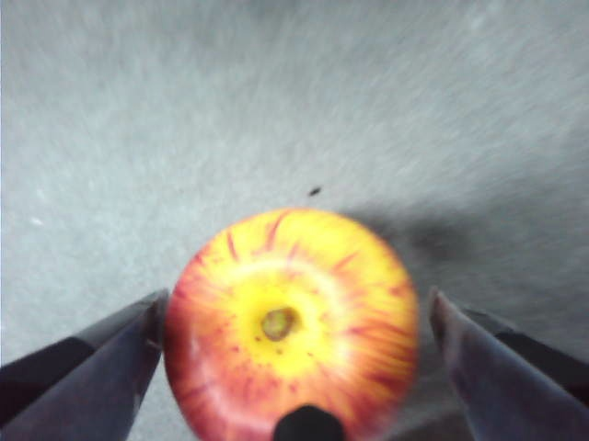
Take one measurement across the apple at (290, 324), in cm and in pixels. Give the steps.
True size ≈ 6.2 cm
Edges: (165, 324), (416, 324)
Size in the image = 416 - 165 = 251 px
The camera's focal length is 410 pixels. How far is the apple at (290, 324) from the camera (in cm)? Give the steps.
Depth = focal length × true size / size in the image = 410 × 6.2 / 251 = 10.1 cm
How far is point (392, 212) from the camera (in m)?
0.16
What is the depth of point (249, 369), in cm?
9.6
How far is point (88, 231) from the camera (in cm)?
16.9
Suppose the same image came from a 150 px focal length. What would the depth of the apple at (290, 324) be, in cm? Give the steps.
Depth = focal length × true size / size in the image = 150 × 6.2 / 251 = 3.7 cm
